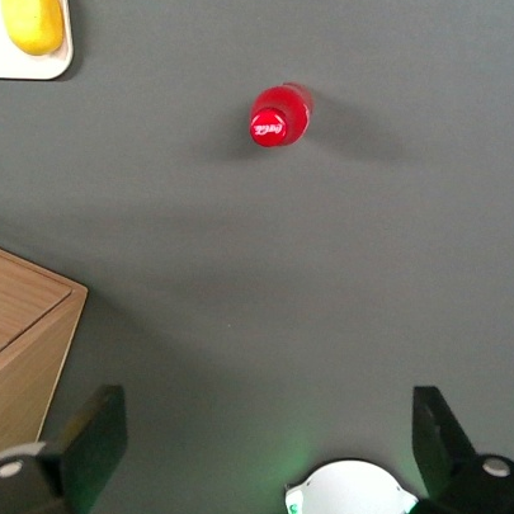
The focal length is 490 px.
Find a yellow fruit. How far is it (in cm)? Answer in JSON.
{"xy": [29, 4], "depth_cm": 47.7}
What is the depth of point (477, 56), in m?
0.51
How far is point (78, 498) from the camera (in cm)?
11.3
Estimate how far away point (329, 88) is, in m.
0.53
